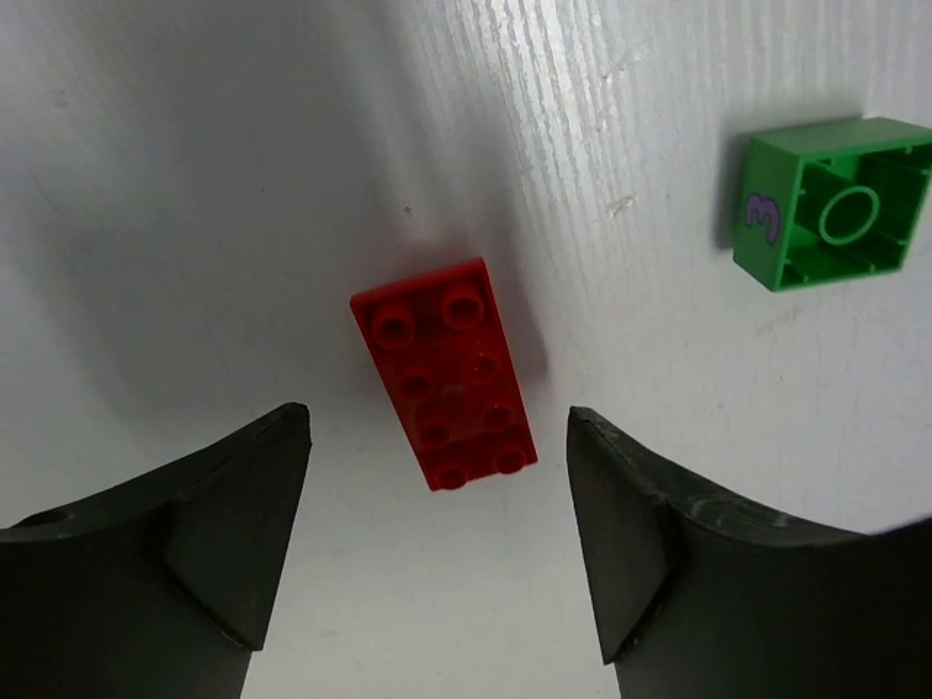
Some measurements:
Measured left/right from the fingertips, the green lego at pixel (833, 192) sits 8.7 cm to the right.
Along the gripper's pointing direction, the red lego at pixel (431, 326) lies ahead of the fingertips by 0.7 cm.
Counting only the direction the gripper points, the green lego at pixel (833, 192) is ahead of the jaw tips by 2.4 cm.
